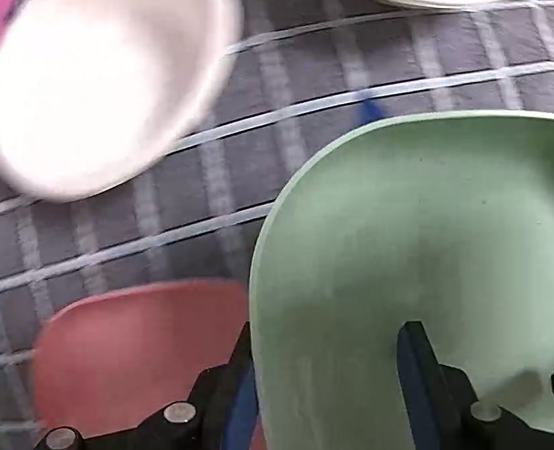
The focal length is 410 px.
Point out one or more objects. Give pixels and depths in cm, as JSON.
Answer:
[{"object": "checked table", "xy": [477, 57], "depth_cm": 16.8}, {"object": "green plate", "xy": [450, 258], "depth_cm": 11.5}]

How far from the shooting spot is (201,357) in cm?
17.0

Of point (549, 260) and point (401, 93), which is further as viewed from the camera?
point (401, 93)

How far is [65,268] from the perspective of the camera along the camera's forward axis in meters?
0.181

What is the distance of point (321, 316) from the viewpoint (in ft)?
0.385

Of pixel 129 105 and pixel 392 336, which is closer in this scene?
pixel 392 336

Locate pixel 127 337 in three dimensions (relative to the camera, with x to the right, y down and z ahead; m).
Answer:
(-0.069, 0.050, 0.173)

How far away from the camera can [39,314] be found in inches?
7.16

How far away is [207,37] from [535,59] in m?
0.160

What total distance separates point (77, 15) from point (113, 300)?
0.150 meters

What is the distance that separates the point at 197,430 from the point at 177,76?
153mm

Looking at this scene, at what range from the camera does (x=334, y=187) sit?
0.367 ft

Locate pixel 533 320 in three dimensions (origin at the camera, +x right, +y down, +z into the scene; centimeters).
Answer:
(8.3, 3.2, 11.3)

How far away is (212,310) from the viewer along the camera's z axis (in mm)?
169

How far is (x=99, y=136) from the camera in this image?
7.18 inches

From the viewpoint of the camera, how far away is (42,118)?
0.608 ft

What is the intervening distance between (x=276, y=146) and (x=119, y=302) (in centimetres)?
9.7
